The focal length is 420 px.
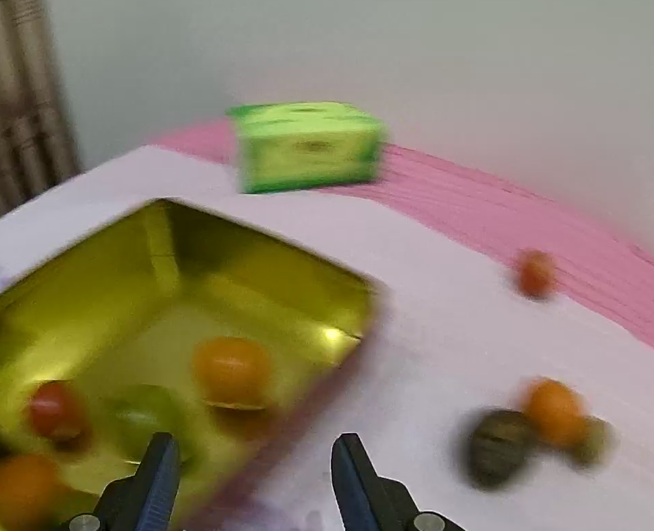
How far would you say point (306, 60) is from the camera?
51.0cm

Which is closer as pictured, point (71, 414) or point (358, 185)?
point (71, 414)

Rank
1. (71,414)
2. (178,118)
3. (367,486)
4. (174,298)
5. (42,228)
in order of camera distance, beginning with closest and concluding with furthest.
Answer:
(367,486)
(71,414)
(174,298)
(42,228)
(178,118)

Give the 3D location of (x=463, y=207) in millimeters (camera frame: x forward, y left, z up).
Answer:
(382, -128, 57)

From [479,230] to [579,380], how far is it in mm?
161

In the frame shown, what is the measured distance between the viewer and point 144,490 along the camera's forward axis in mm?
75

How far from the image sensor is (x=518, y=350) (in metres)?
0.243

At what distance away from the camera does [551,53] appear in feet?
1.120

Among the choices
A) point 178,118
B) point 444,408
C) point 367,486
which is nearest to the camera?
point 367,486

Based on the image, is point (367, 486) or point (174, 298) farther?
point (174, 298)

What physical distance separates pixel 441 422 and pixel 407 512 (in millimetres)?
132

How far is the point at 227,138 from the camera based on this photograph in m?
0.507

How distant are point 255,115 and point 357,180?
0.377 ft

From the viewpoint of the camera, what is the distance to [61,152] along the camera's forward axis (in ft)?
3.175

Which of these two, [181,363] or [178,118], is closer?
[181,363]

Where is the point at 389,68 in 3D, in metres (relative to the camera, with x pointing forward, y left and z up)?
(0.456, -0.079, 0.231)

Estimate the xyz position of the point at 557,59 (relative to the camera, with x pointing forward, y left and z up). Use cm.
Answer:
(34.1, -23.4, 21.1)

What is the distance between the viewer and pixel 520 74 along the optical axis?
0.373 m

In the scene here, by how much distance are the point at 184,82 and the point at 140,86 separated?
0.140m

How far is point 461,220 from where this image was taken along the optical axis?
0.362m

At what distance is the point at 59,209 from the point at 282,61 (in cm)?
34.6

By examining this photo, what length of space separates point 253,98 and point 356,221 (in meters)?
0.350

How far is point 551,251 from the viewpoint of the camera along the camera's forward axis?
13.31 inches
